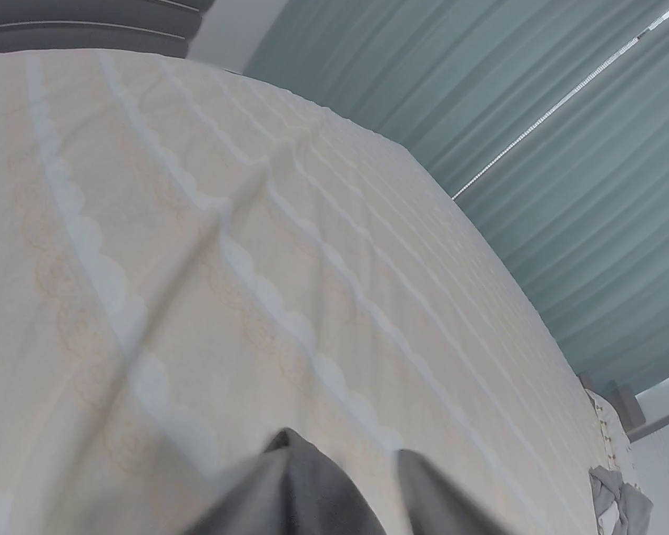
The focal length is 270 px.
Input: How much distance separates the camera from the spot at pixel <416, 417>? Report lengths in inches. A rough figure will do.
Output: Close to 6 in.
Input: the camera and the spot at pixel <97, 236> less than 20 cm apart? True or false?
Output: True
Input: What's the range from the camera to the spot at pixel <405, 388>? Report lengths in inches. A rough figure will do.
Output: That's 7 in.
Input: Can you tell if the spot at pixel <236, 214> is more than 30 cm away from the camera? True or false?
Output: False
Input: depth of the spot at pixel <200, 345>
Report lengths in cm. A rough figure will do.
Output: 11 cm.
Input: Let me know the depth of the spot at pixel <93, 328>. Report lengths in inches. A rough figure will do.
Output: Roughly 3 in.
